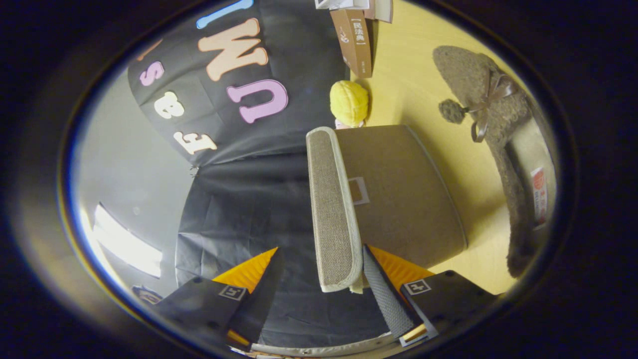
What is the distance between the camera and point (348, 78) (inches)?

25.6 inches

What is the distance between the camera and point (295, 285) (inches)?

25.5 inches

What is the distance between the camera and point (362, 84) (inches)?

16.6 inches

What is the distance between the camera and point (221, 128) (inches)?

34.0 inches

What is the distance between the camera and point (325, 303) (inches)?

23.0 inches

